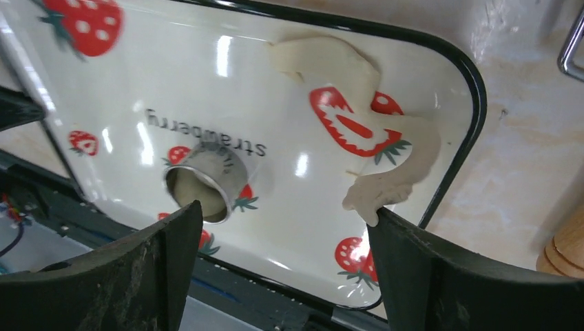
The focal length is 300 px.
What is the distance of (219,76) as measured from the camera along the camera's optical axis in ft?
0.66

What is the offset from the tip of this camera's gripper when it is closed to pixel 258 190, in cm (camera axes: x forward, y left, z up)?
(10.7, 2.5, 0.1)

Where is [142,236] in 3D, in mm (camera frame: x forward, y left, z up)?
(96, 48, -22)

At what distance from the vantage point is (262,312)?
0.40 meters

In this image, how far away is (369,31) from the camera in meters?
0.15

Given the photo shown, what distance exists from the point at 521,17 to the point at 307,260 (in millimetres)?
241

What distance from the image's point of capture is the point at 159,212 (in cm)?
33.5

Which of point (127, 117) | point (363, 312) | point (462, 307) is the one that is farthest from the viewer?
point (363, 312)

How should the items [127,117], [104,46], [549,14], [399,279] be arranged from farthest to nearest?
[127,117] > [104,46] > [549,14] > [399,279]

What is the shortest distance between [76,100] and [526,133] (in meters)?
0.34

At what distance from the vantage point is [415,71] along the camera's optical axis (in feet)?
0.51

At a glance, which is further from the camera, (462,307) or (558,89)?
(558,89)

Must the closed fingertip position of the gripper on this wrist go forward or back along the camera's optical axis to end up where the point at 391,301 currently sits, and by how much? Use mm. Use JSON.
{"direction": "back", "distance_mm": 36}

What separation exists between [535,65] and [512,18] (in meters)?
0.03

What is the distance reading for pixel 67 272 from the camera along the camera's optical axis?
0.215 ft

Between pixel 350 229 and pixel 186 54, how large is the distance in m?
0.18

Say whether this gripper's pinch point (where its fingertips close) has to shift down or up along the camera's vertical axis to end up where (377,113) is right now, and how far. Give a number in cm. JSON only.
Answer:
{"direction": "up", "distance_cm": 5.3}

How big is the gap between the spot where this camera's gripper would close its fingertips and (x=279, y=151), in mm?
79

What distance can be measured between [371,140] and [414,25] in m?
0.07

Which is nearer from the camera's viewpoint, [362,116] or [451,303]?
[451,303]

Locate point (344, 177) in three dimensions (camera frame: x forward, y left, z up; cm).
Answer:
(21.6, -3.8, -0.7)

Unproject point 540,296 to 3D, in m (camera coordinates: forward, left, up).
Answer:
(0.047, -0.040, -0.021)

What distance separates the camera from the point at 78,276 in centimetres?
6.2

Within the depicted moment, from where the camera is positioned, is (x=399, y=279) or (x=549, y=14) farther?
(x=549, y=14)

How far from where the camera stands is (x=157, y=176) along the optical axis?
0.29 metres

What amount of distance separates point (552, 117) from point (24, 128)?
0.47m

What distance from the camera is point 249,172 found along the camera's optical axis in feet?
0.81
